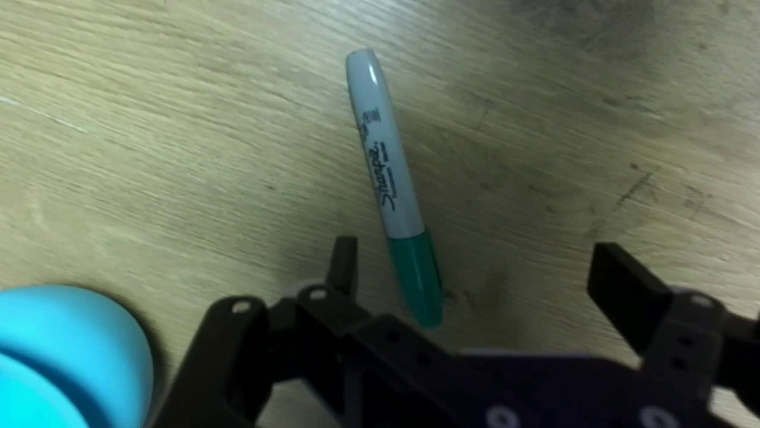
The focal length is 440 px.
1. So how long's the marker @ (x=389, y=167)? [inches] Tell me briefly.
The longest visible dimension of the marker @ (x=389, y=167) is 5.5 in.
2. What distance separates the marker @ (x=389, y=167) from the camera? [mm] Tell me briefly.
In this image, the depth of the marker @ (x=389, y=167) is roughly 207 mm.
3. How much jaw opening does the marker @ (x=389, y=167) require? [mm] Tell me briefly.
The real-world width of the marker @ (x=389, y=167) is close to 19 mm.
